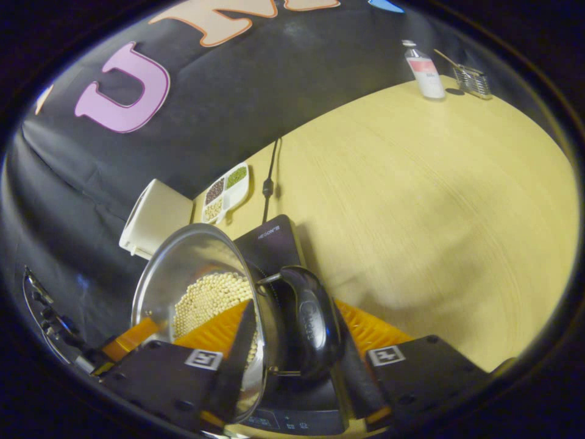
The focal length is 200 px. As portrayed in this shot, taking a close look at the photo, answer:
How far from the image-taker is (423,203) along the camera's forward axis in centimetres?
21.3

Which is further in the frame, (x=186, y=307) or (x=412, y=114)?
(x=412, y=114)

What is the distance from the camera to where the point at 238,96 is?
36.1cm

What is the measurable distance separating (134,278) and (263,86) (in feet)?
2.667

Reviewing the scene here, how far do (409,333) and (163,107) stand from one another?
64.0cm

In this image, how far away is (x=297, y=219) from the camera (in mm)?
318

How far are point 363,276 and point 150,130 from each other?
572mm

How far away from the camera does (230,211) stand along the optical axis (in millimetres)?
431

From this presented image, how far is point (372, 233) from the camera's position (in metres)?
0.234

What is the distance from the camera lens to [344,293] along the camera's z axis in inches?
8.42

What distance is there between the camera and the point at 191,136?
412 mm

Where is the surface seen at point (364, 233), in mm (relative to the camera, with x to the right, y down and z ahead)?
(93, 20, 241)

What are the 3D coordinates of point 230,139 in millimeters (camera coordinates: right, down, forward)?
(-162, -238, 459)

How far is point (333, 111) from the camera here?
440 mm

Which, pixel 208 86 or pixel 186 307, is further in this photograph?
pixel 208 86

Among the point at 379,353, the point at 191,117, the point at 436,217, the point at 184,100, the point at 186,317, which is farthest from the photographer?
the point at 191,117

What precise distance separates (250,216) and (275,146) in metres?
0.217

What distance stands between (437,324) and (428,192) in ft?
0.603

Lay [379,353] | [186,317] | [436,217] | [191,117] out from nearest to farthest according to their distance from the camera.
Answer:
1. [379,353]
2. [436,217]
3. [186,317]
4. [191,117]

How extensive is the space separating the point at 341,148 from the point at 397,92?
286mm

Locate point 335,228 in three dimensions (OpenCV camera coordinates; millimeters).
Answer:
(60, 15, 269)

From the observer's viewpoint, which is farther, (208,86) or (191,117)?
(191,117)

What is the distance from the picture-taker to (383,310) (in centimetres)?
17.7
